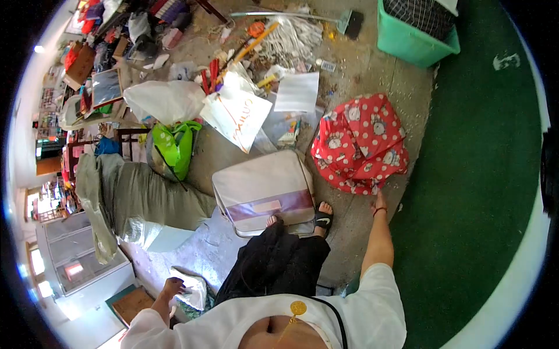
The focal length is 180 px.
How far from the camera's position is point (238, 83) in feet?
3.382

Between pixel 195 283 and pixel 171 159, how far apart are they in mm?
1387

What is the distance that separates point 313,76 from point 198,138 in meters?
0.962

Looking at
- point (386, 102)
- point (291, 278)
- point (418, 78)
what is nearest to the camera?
point (291, 278)

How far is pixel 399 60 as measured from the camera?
34.27 inches

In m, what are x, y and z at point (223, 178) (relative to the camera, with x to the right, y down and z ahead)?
(-0.373, 0.038, 1.124)

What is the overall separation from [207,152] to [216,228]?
0.616m

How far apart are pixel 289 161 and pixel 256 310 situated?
833 mm

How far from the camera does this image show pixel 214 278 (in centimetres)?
146.2

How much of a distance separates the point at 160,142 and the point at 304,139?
1.031 meters

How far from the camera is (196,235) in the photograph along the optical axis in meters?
1.423

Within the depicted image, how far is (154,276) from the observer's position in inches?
75.49

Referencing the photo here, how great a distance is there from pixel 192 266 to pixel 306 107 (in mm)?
1851

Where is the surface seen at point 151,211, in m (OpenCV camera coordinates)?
(-0.879, 0.260, 0.967)

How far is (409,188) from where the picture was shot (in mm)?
913

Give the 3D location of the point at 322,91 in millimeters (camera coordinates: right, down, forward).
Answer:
(258, -513, 1021)

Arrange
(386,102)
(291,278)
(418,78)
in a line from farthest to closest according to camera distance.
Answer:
1. (418,78)
2. (386,102)
3. (291,278)

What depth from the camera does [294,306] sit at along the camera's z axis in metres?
0.174

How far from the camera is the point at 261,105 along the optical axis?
1068 mm

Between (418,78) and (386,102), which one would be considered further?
(418,78)

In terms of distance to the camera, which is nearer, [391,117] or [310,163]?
[391,117]

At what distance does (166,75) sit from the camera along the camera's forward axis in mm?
1475
